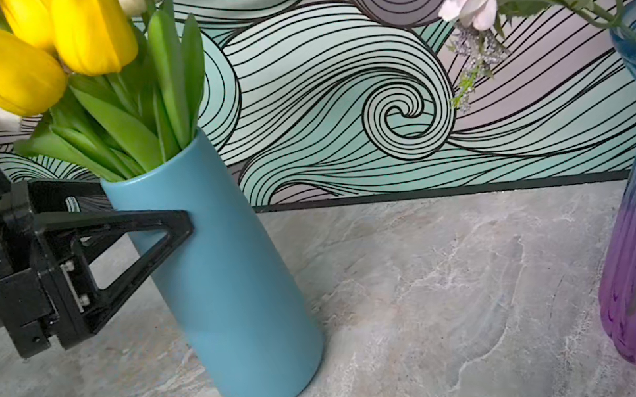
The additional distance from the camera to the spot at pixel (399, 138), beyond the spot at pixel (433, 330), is 0.17 m.
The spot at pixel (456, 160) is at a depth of 0.55 m.
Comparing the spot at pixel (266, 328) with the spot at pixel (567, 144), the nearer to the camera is the spot at pixel (266, 328).
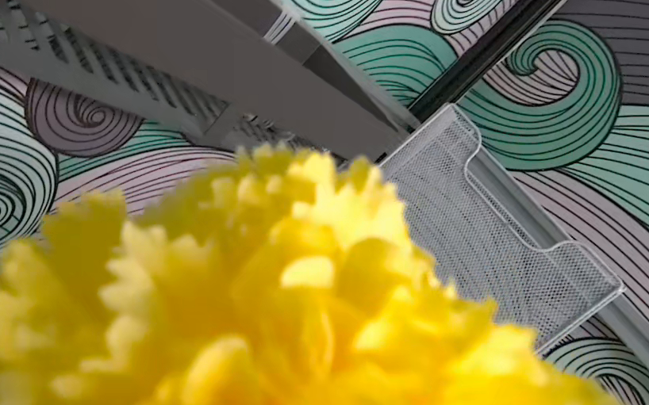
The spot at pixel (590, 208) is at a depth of 0.71 m.
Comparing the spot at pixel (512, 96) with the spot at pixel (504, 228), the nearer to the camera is the spot at pixel (504, 228).
